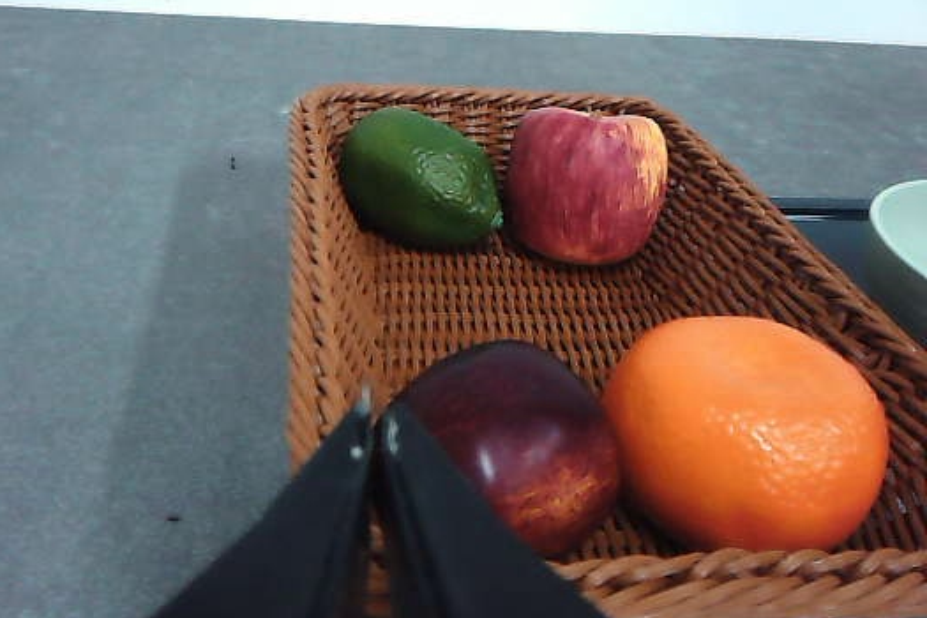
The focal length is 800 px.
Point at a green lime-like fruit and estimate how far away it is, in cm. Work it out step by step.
Pixel: (417, 179)
Edge pixels: (342, 143), (502, 223)
Span in the image = √((502 - 342)² + (223 - 143)²) = 179 px
Physical span ≈ 8.4 cm
Depth = focal length · physical span / span in the image = 800 · 8.4 / 179 = 37.5 cm
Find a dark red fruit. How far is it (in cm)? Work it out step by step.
Pixel: (521, 442)
Edge pixels: (456, 353), (603, 518)
Span in the image = √((603 - 456)² + (518 - 353)²) = 221 px
Physical span ≈ 5.7 cm
Depth = focal length · physical span / span in the image = 800 · 5.7 / 221 = 20.6 cm
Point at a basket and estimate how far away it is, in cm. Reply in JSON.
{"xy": [329, 256], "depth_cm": 27.5}
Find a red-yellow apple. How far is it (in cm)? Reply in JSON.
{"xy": [587, 182], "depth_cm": 33.8}
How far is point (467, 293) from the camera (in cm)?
35.4
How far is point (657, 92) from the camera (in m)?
0.628
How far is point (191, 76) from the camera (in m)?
0.584
